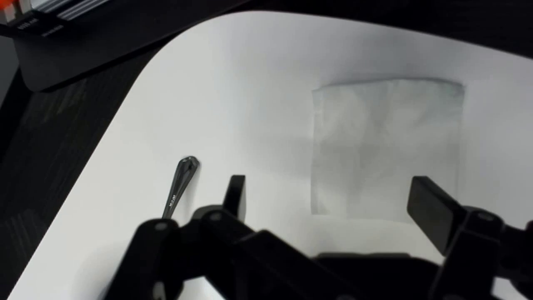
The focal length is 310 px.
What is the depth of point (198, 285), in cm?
31.0
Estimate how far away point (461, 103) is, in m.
0.22
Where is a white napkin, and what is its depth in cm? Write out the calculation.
Position in the image: (387, 121)
Edges: (386, 219), (388, 80)
Size in the image = √((388 - 386)² + (219 - 80)²) = 139 px
True size ≈ 11.0 cm
Distance from the camera = focal length × true size / size in the image = 310 × 11.0 / 139 = 24.5 cm
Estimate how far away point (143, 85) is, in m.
0.31
